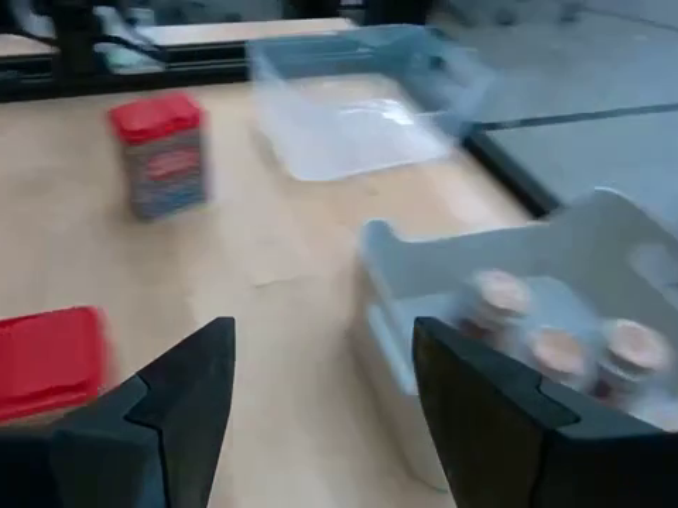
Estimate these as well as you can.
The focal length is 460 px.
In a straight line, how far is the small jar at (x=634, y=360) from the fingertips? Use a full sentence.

The small jar at (x=634, y=360) is located 20.7 cm from the end effector's fingertips.

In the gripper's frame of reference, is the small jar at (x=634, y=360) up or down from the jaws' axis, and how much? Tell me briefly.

It's 7.3 cm down.

